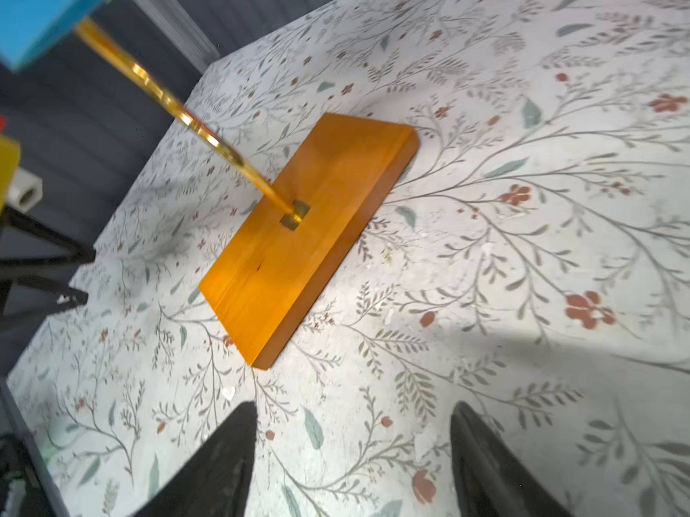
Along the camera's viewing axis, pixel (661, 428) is 113 millimetres out.
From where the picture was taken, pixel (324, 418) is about 188 millimetres away.
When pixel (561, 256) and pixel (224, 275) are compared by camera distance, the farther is pixel (224, 275).
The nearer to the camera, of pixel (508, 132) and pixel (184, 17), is pixel (508, 132).
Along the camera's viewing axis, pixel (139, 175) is 606 millimetres out.
